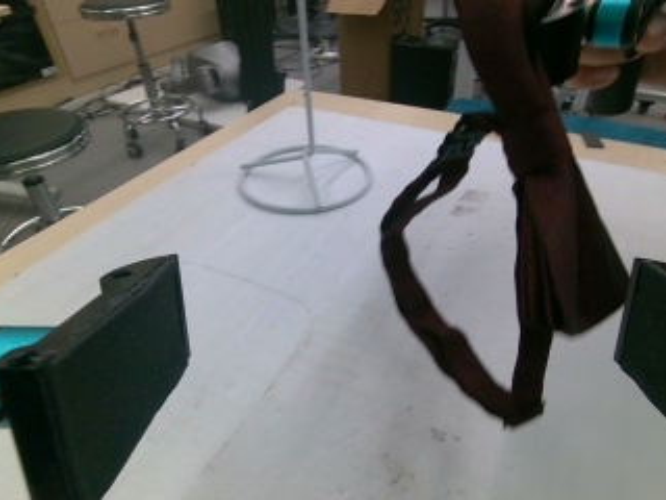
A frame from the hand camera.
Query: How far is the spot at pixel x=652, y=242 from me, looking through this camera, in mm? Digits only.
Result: 365
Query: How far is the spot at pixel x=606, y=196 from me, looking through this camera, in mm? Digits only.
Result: 422
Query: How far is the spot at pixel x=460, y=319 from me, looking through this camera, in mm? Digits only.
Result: 308
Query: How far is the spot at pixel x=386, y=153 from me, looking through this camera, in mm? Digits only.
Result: 509
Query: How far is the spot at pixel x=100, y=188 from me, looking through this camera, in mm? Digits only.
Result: 1848
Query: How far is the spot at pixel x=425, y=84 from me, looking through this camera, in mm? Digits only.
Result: 2050
